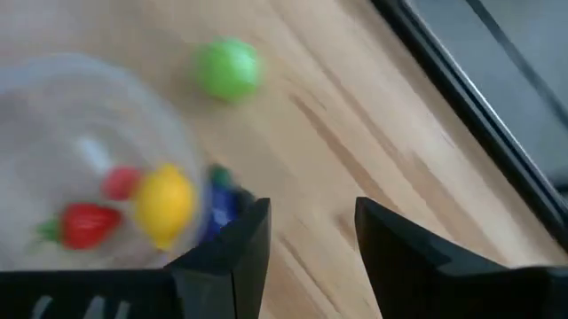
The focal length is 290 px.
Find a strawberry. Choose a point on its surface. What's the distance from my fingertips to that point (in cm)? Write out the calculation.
Where the fingertips would meet: at (317, 210), depth ≈ 10.9 cm
Strawberry: at (90, 221), depth ≈ 20.0 cm
Forward = object depth - fingertip depth = 20.0 - 10.9 = 9.1 cm
Right of the fingertips ≈ -15.0 cm
Down from the fingertips ≈ 2.3 cm
Distance = √(forward² + right² + down²) = √(9.1² + (-15.0)² + 2.3²) = 17.7 cm
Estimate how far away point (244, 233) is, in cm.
7.5
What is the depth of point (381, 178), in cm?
28.3
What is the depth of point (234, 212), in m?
0.235
